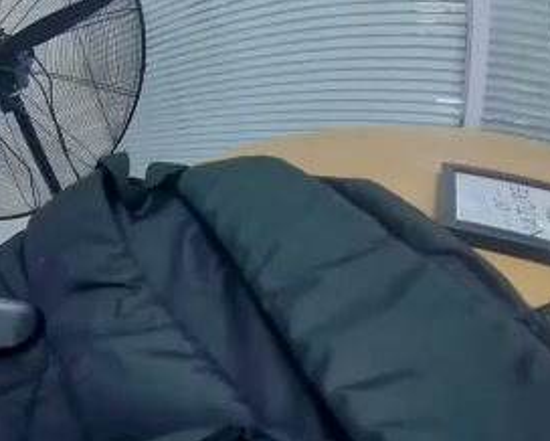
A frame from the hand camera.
In this image, the depth of point 470,359 is roughly 8.4 cm.
Of the two, point 176,73 and point 478,294, the farther is point 176,73.
By my estimate, point 205,154 is 89.5 cm from the camera.
The range from the camera to point 354,280 is 12.2 cm.
By my estimate, point 231,308 is 14.1 cm from the camera.
The image puts point 146,294 at a depth of 14.7 cm.
